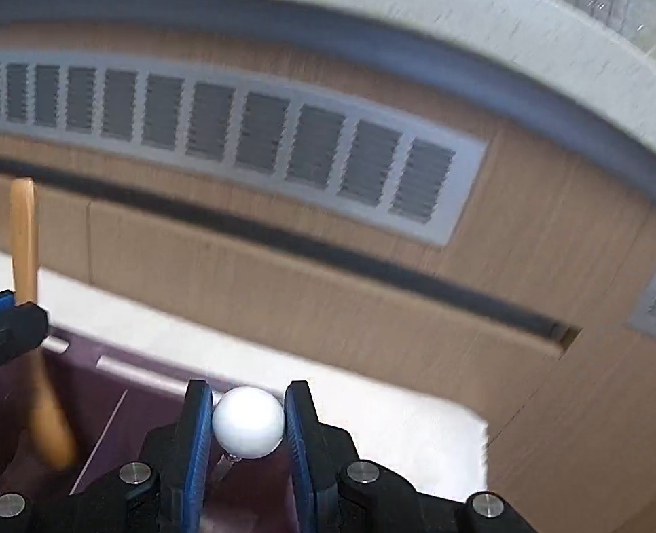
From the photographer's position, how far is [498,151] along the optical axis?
0.258 metres

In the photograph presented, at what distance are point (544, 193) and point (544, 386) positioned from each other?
0.609 feet

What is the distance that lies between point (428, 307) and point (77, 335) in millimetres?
252

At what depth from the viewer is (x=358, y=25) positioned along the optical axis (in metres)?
0.228

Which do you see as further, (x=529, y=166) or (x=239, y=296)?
(x=239, y=296)

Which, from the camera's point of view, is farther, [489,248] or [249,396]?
[489,248]

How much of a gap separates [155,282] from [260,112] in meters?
0.181

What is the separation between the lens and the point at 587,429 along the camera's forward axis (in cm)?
36.9

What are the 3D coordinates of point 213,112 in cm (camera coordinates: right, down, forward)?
(-7.5, -10.7, 26.7)

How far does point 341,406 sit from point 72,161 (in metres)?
0.303

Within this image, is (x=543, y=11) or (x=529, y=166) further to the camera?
(x=529, y=166)

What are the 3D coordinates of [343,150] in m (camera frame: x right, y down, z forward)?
(0.012, -0.077, 0.271)

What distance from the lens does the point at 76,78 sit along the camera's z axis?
0.845 feet

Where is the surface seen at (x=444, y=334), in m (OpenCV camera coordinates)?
(0.097, 0.054, 0.334)

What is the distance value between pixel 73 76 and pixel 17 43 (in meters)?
0.073

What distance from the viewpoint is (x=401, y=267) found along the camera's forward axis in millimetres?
317

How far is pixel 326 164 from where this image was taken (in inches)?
10.95

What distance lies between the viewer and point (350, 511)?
0.070 m

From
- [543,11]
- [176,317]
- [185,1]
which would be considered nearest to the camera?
[543,11]

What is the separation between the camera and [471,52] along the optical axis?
21.5cm

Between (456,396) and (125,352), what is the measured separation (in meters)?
0.293

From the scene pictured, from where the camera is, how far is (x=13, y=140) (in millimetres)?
287

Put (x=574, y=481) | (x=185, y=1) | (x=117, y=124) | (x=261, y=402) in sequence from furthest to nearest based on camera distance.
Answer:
(x=574, y=481) > (x=117, y=124) > (x=185, y=1) > (x=261, y=402)
